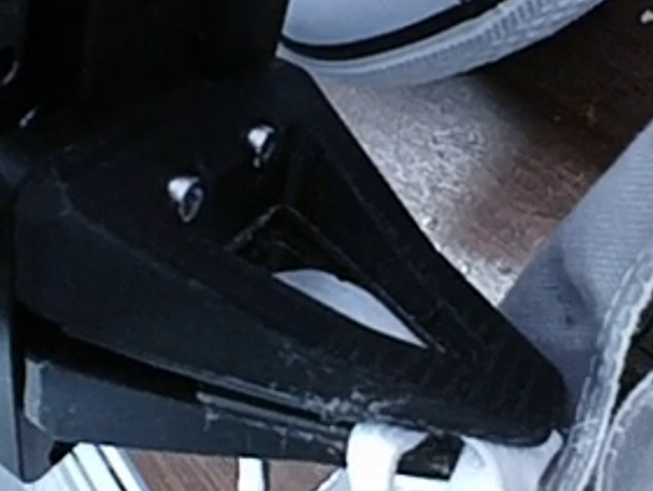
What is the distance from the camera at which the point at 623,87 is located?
0.519ft

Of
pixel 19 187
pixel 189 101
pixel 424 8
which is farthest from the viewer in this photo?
pixel 424 8

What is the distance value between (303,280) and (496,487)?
0.045 metres

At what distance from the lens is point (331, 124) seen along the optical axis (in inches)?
5.30

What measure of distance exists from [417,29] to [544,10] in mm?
26

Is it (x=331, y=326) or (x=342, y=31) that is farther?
(x=342, y=31)

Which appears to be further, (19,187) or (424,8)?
(424,8)

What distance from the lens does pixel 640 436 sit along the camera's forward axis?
130 millimetres

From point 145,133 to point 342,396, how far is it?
46 mm

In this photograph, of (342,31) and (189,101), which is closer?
(189,101)

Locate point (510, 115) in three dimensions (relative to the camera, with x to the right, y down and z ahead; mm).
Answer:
(43, -30, 180)

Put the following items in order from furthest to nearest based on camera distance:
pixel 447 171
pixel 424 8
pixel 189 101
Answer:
pixel 447 171 > pixel 424 8 > pixel 189 101

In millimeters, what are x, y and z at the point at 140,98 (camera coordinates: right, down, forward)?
(-29, -22, 119)

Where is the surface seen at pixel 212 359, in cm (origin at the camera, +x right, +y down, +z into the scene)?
(-1.5, 1.6, 10.6)

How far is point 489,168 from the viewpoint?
18.7cm

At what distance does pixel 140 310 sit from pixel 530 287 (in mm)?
63

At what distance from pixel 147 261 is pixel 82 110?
0.090 feet

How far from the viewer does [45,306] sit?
106mm

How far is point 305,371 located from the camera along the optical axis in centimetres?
10.5

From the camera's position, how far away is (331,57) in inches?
6.69

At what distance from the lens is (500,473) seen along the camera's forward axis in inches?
4.37

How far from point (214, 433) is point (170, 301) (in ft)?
0.084

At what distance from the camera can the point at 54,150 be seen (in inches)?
4.01
